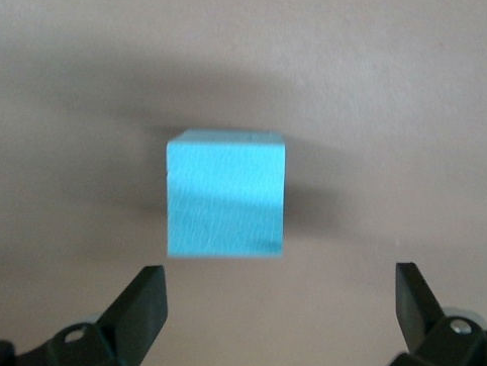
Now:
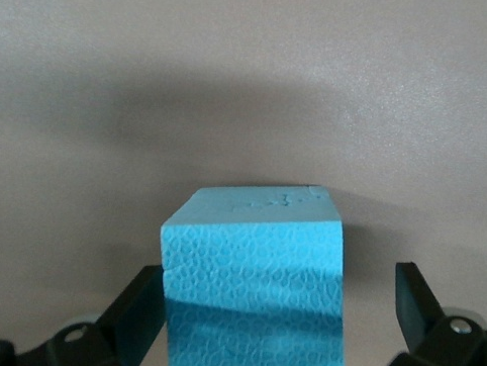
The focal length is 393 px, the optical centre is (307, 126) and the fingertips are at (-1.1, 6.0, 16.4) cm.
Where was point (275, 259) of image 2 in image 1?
[246, 166]
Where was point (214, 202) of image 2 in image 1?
[202, 135]
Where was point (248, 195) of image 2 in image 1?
[223, 134]
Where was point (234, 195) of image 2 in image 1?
[214, 133]
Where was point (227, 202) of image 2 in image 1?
[209, 137]
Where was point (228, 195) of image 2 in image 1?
[210, 133]
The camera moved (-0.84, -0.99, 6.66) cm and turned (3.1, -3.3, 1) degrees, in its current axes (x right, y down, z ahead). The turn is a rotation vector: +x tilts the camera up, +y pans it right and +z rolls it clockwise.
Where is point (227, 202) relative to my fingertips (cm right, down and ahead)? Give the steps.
In image 1: (209, 137)
Lens distortion: small
Without the rotation = (209, 137) rotated by (-3.1, 3.3, -1) degrees = (233, 160)
Parallax in y = 160 - 202 = -42 px
Pixels from centre = 160 - 126 = 34 px
Depth = (focal length × move down - pixels from centre × move ahead) / parallax = (393 × (-0.99) - 34 × 6.66) / (-42) = (-389.07 - 226.44) / (-42) = -615.51 / (-42) = 14.7 cm
Right of the camera = (x - centre x) × depth / focal length = (227 - 307) × 14.7 / 393 = -3.0 cm
Down from the camera = (y - centre y) × depth / focal length = (202 - 126) × 14.7 / 393 = 2.8 cm
From the fingertips = (right, down, depth) - fingertips = (-3.0, 2.8, 14.7) - (-1.1, 6.0, 16.4) = (-1.9, -3.2, -1.7) cm
Would the fingertips close on that exact spot? no
